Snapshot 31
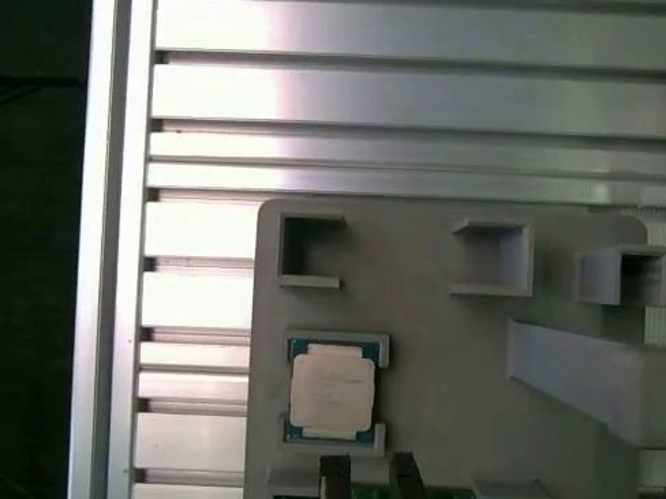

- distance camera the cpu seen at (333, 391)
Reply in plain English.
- 28.2cm.
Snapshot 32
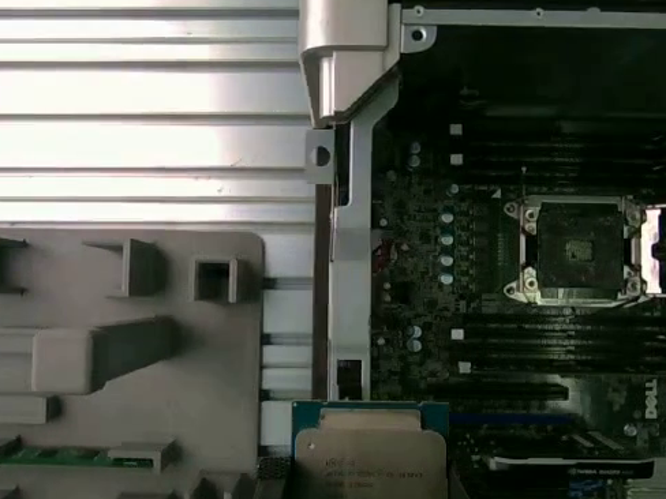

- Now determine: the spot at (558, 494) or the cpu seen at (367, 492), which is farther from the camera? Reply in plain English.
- The more distant is the spot at (558, 494).
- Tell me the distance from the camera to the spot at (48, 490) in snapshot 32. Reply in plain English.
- Somewhere near 37.5cm.
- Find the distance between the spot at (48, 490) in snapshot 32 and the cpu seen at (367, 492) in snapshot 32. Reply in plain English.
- Around 32.7cm.
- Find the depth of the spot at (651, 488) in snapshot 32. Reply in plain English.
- Looks like 35.3cm.
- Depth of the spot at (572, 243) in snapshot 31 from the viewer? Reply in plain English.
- 30.1cm from the camera.
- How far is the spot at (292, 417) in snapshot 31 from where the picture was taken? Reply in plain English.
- 28.2cm or so.
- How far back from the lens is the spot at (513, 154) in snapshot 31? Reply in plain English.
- Somewhere near 31.1cm.
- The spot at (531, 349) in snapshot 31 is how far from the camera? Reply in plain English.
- It's about 26.8cm away.
